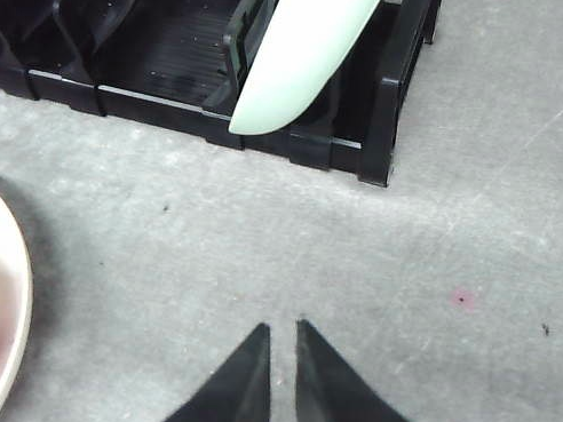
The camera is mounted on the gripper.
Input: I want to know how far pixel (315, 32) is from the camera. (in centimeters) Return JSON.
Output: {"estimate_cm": 16.3}
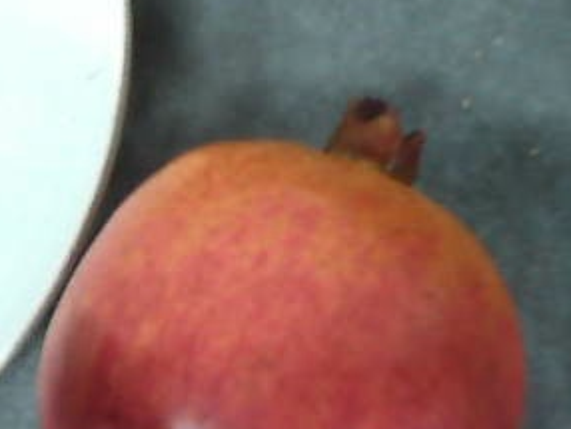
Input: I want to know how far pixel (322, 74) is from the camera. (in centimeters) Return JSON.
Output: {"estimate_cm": 19.5}
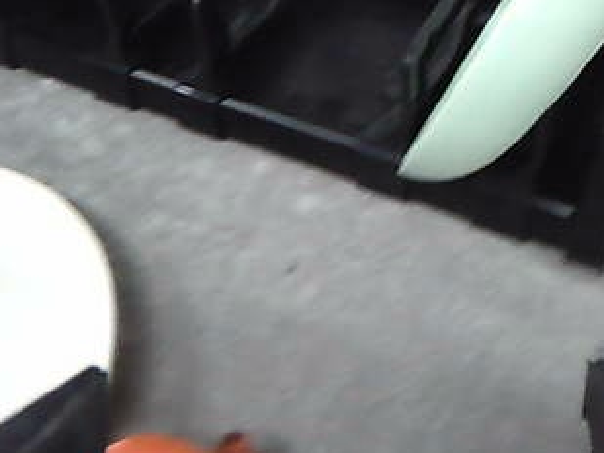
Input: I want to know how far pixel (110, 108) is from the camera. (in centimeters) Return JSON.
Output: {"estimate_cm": 41.9}
